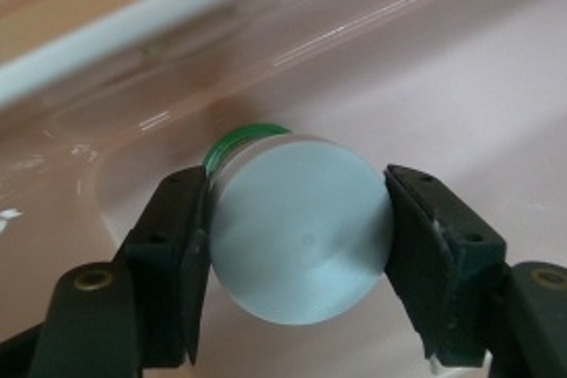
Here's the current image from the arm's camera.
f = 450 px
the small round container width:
38 millimetres
